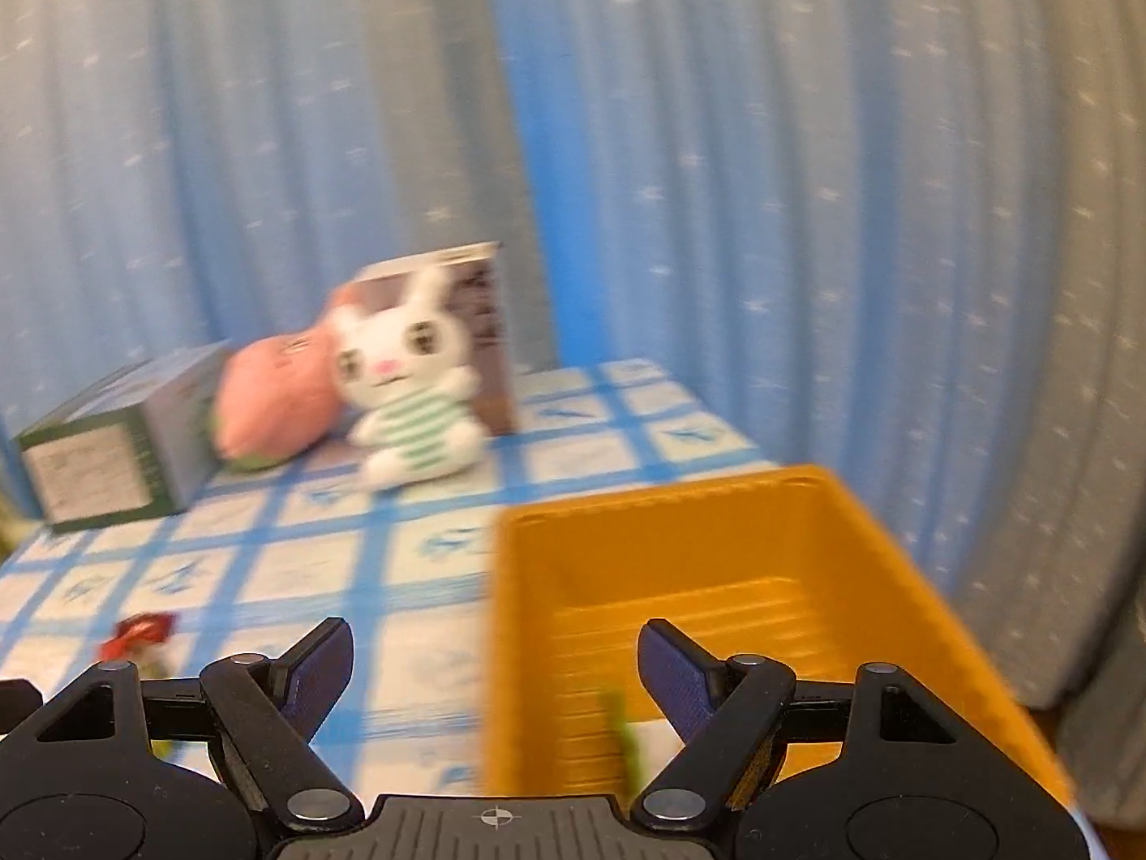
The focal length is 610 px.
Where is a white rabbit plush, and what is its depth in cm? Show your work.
Pixel: (400, 360)
Endpoints: (391, 308), (430, 478)
Size in pixels = √((430 - 391)² + (478 - 308)²) = 174 px
True size ≈ 15.8 cm
Depth = focal length × true size / size in pixels = 610 × 15.8 / 174 = 55.4 cm
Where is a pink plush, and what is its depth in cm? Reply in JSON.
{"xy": [278, 401], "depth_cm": 60.5}
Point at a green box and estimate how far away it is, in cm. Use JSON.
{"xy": [125, 452], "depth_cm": 55.3}
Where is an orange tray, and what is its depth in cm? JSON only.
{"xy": [774, 561], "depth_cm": 36.2}
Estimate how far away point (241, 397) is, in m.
0.60
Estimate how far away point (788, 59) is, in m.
0.54
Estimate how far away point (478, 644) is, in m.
0.37
